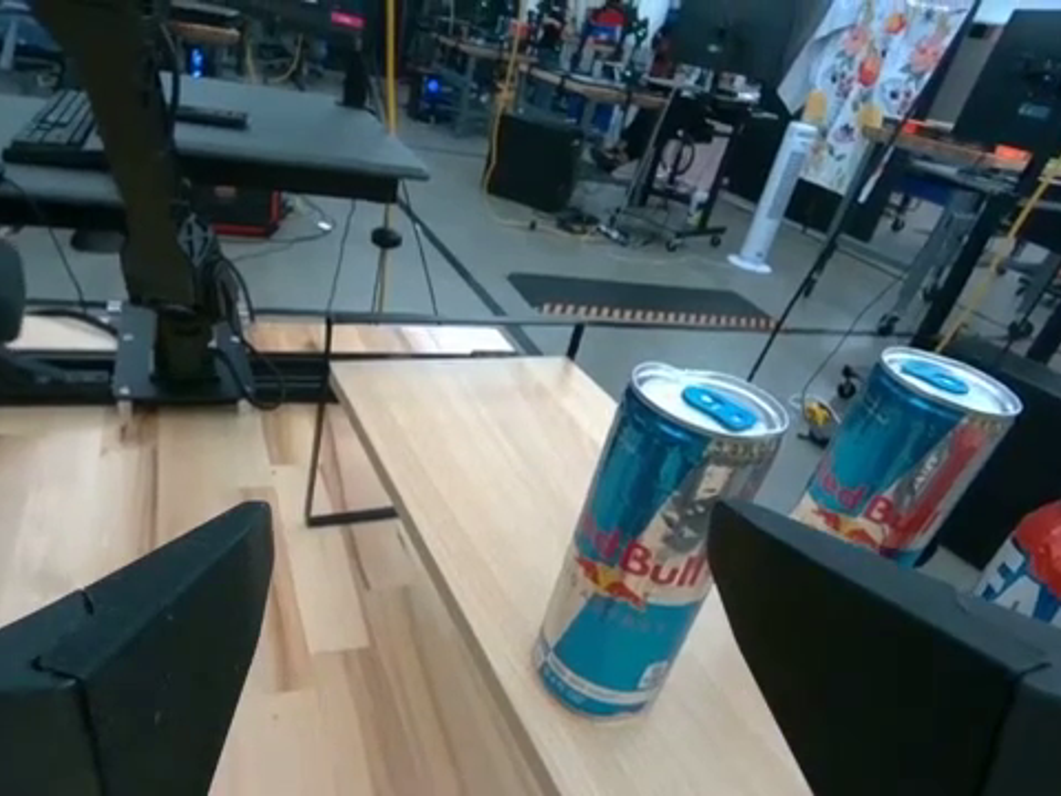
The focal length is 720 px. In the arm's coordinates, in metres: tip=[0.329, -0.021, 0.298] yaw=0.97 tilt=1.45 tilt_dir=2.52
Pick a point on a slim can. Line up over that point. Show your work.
Slim can: at (931, 419)
Where the gripper would land: below the picture
Error right in the picture ~ 0.195 m
Error up in the picture ~ 0.157 m
Picture right, in the arm's axes = (cos(yaw), sin(yaw)) = (cos(0.97), sin(0.97)) = (0.565, 0.825)
Picture up, in the arm's axes = (-sin(yaw), cos(yaw)) = (-0.825, 0.565)
Move = error right * picture right + error up * picture up = 0.195 * (0.565, 0.825) + 0.157 * (-0.825, 0.565) = (-0.019, 0.250) m
Target = tip + move = (0.329, -0.021) + (-0.019, 0.250) = (0.310, 0.229) m
Distance to move = sqrt((-0.019)**2 + 0.250**2) = 0.251 m
Already lined up (within 0.02 m)? 0.251 >= 0.02, so no
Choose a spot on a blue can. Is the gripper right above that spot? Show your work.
Blue can: at (699, 423)
Where the gripper would land: below the picture
Error right in the picture ~ 0.080 m
Error up in the picture ~ 0.107 m
Picture right, in the arm's axes = (cos(yaw), sin(yaw)) = (cos(0.97), sin(0.97)) = (0.565, 0.825)
Picture up, in the arm's axes = (-sin(yaw), cos(yaw)) = (-0.825, 0.565)
Move = error right * picture right + error up * picture up = 0.080 * (0.565, 0.825) + 0.107 * (-0.825, 0.565) = (-0.043, 0.126) m
Target = tip + move = (0.329, -0.021) + (-0.043, 0.126) = (0.286, 0.105) m
Distance to move = sqrt((-0.043)**2 + 0.126**2) = 0.133 m
Lined up (within 0.02 m)? 0.133 >= 0.02, so no
